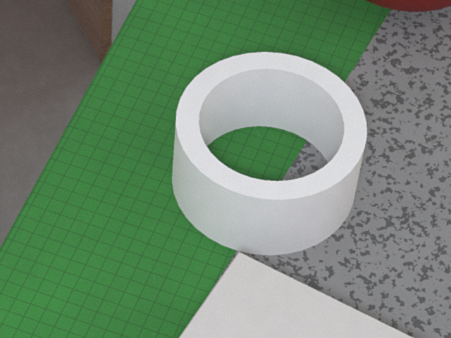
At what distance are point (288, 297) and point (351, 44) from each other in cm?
21.6

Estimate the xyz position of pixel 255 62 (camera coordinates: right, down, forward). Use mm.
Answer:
(16, -57, 954)

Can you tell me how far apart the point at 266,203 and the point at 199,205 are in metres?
0.043

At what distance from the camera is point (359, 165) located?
925mm

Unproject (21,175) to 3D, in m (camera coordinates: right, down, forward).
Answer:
(-0.232, 0.008, 2.033)

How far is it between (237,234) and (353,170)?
0.068 metres

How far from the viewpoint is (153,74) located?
1.009 meters

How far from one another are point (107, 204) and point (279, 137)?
106 mm

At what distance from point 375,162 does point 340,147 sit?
63 millimetres

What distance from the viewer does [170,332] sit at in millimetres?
902

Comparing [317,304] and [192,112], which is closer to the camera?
[317,304]

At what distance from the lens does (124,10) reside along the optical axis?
2203mm

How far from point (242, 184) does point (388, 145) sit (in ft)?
0.393

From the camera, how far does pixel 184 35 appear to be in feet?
3.375

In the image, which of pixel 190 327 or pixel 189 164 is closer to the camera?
pixel 190 327

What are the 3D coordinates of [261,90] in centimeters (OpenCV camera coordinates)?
(1.9, -4.2, 96.6)

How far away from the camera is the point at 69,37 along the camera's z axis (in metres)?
2.168

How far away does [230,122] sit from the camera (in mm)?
979

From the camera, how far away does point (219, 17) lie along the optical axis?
40.93 inches

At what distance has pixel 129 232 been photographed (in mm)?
939
